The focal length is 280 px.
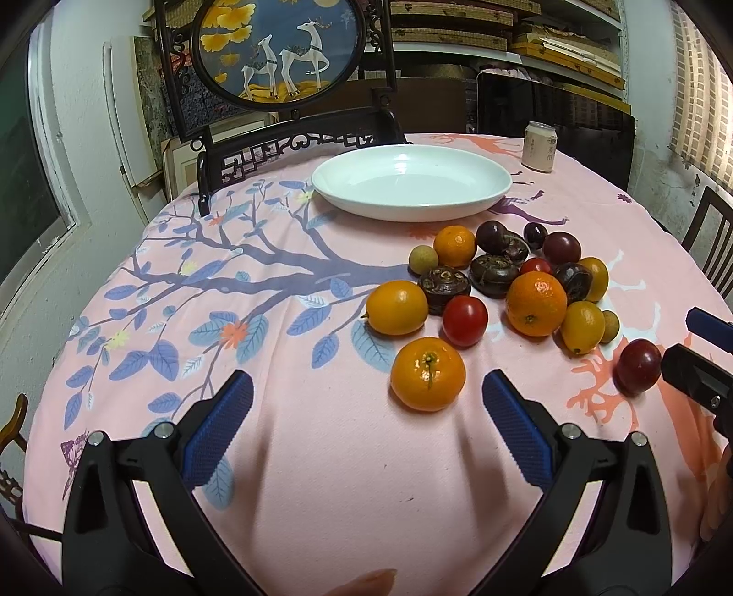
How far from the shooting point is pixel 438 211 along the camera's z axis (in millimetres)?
247

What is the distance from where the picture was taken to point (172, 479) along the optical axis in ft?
0.149

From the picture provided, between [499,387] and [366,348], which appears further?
[366,348]

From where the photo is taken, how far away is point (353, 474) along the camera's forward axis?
124 mm

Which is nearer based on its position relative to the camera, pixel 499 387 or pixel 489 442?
pixel 499 387

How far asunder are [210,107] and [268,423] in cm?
150.0

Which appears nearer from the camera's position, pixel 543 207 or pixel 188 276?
pixel 188 276

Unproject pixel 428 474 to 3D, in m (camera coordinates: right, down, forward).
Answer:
(0.032, 0.094, 0.120)

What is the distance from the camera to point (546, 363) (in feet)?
0.516

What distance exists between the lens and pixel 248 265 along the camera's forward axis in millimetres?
262

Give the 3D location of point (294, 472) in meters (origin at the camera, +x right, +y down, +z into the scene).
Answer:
(-0.038, 0.097, 0.124)

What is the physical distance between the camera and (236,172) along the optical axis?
43.6 centimetres

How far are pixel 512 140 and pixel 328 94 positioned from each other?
0.478 m

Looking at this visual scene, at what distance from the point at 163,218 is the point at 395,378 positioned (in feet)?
1.527

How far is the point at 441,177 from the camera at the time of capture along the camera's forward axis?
37.9 cm

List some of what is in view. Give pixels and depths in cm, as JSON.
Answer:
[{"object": "white plate", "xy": [485, 201], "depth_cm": 24.9}, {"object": "orange", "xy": [427, 374], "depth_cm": 13.2}]

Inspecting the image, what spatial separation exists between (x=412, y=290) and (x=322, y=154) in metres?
0.423

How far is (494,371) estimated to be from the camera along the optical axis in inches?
4.14
